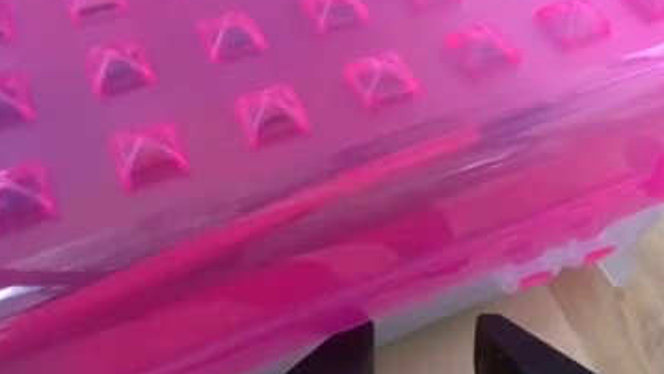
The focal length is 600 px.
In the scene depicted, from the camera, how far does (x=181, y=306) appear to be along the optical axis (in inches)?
3.94

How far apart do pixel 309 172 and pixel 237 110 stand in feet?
0.064

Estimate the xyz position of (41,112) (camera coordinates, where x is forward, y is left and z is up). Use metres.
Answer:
(0.114, 0.052, 0.013)

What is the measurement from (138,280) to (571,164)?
7.9cm

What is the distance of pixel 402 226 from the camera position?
0.353ft

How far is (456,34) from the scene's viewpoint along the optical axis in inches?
4.59

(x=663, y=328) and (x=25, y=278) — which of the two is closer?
(x=25, y=278)

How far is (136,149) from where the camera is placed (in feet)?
0.355

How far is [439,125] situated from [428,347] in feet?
0.180

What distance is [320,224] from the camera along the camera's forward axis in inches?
4.02

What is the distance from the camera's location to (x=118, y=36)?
0.124 m

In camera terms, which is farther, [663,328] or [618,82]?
[663,328]

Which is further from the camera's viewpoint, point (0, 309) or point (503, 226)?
point (503, 226)

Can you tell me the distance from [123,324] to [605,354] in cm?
10.3

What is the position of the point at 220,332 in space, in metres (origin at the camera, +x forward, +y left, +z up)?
(0.105, 0.019, -0.026)

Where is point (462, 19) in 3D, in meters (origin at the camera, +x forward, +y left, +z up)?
(0.119, -0.025, 0.032)

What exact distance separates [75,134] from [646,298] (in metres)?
0.130

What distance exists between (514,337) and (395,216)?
2.9 centimetres

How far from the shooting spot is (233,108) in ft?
0.369

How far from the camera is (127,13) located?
0.416 feet

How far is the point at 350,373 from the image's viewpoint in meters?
0.079
